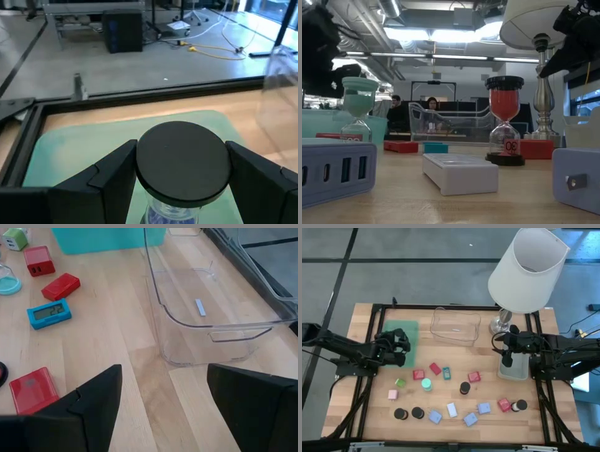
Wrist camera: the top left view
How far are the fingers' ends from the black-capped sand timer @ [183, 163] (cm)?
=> ~1.8 cm
